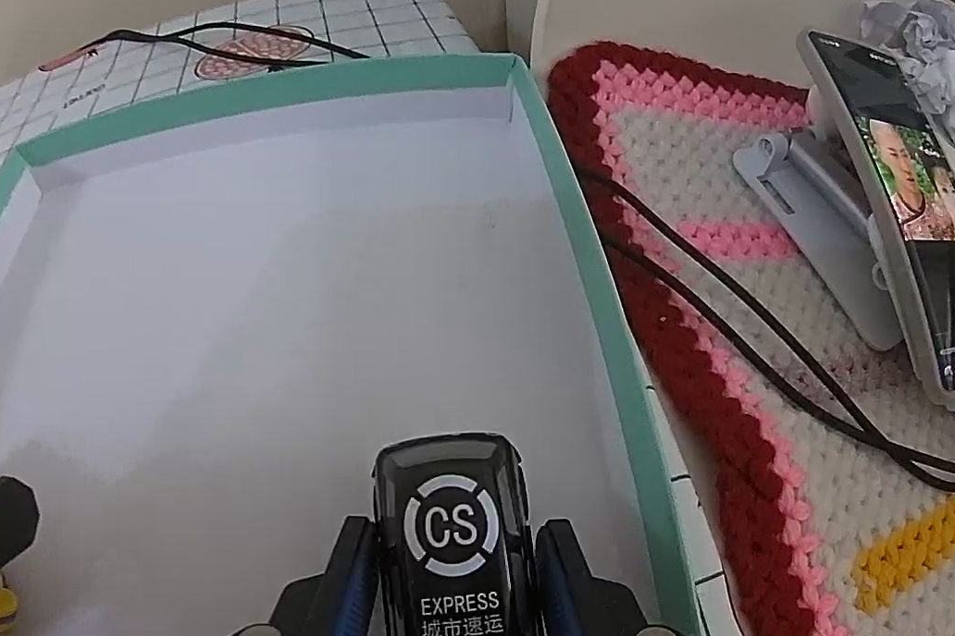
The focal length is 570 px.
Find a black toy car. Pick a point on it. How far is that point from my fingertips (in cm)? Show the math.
Where the fingertips would meet: at (454, 539), depth ≈ 12.9 cm
Black toy car: at (464, 622), depth ≈ 9.6 cm
Ahead = object depth - fingertip depth = 9.6 - 12.9 = -3.3 cm
Right of the fingertips ≈ 0.2 cm
Down from the fingertips ≈ 0.7 cm
Straight-line distance = √(ahead² + right² + down²) = √((-3.3)² + 0.2² + 0.7²) = 3.4 cm
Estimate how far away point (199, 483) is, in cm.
14.1
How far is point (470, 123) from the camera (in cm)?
21.4
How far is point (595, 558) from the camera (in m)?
0.132
